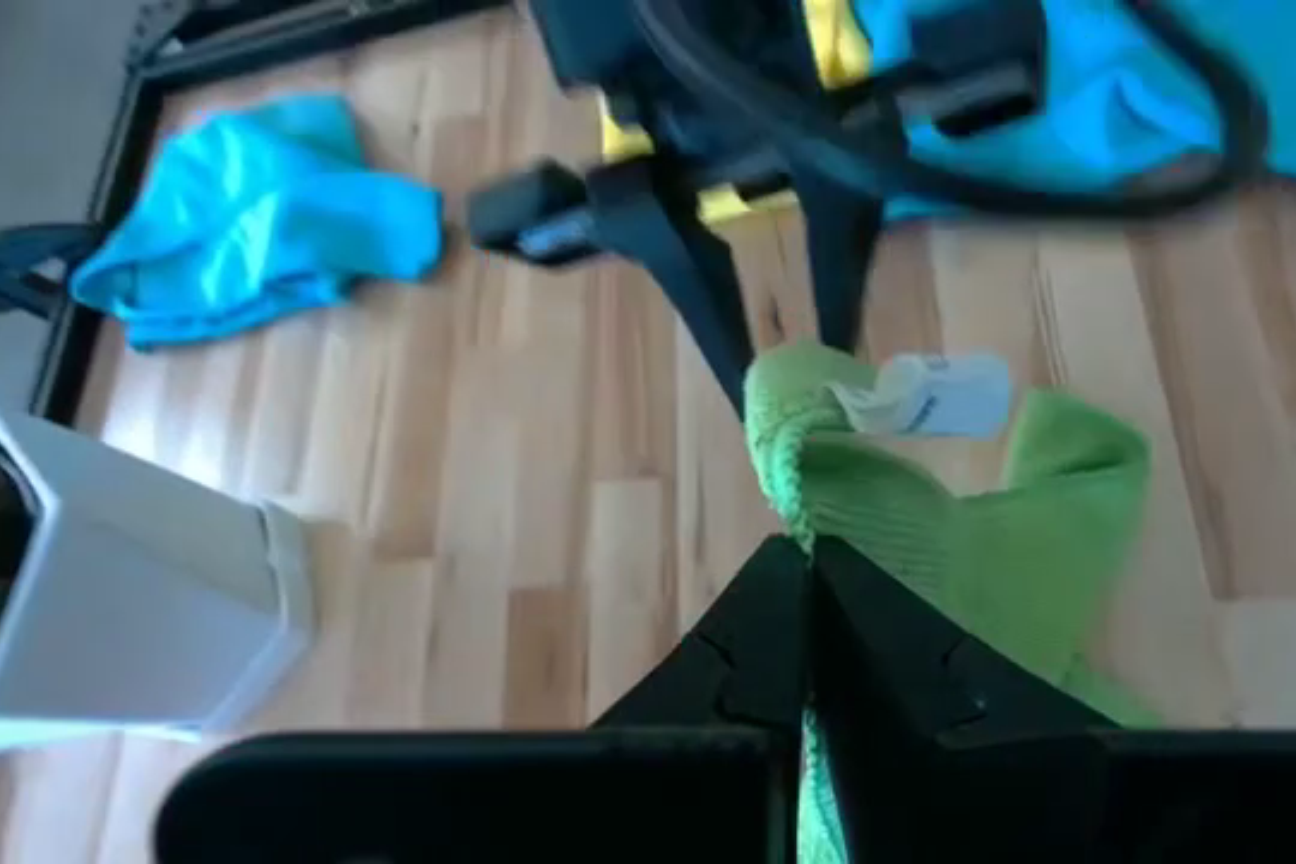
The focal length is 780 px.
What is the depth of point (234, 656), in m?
0.367
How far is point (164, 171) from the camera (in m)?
0.497
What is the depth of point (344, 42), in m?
0.555
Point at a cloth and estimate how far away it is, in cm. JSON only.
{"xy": [267, 219], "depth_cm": 45.8}
